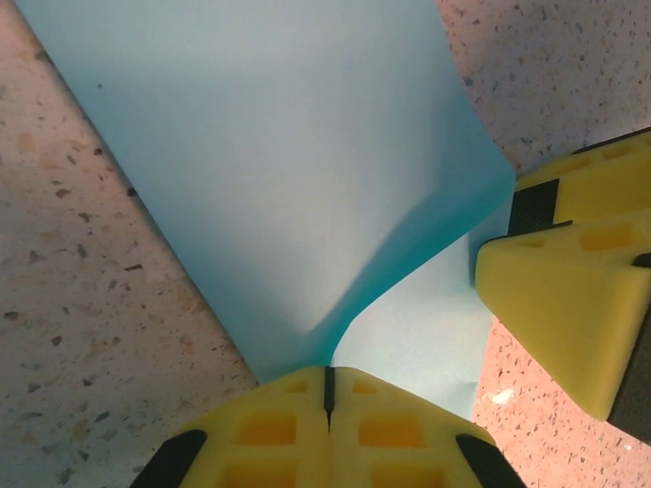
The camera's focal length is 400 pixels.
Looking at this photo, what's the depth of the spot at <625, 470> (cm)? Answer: About 20.4 centimetres.
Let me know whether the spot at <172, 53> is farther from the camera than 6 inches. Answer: No.
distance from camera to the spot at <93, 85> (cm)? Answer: About 7.3 centimetres.
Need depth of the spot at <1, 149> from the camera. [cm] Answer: About 6.7 centimetres.
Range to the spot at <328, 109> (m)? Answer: About 0.098 metres.
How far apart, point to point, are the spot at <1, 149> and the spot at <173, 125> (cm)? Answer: About 2.9 centimetres.
